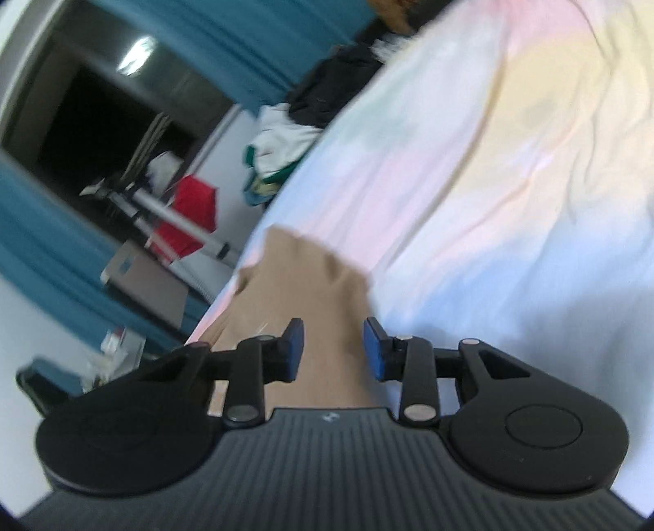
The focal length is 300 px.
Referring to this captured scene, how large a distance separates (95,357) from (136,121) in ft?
5.372

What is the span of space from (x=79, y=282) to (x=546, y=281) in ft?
7.369

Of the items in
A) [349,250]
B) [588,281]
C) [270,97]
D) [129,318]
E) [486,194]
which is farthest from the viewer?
[129,318]

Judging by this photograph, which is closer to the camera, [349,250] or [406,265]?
[406,265]

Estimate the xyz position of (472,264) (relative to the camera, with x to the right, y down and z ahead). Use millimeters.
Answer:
(99, 5, 201)

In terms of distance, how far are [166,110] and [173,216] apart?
886 millimetres

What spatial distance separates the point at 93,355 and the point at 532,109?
8.249ft

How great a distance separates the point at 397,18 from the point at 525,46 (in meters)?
1.269

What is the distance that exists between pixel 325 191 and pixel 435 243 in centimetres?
21.8

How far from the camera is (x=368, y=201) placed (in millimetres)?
332

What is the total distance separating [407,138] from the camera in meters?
0.335

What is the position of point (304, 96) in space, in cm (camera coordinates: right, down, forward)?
(-11.0, -62.3, 105.9)

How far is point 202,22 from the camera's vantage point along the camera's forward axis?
1.075 metres

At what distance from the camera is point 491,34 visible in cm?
30.1

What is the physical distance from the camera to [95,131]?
1387mm

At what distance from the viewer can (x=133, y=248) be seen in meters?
1.097

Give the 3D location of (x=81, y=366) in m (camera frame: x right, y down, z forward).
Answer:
(-1.720, 0.743, 1.455)

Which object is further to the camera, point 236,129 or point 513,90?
point 236,129

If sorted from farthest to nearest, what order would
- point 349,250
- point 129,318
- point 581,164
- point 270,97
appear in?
point 129,318
point 270,97
point 349,250
point 581,164

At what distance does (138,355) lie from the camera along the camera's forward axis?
1538 mm

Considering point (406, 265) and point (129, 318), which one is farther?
point (129, 318)

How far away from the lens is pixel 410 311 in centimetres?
22.0

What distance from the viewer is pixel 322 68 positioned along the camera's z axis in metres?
1.002
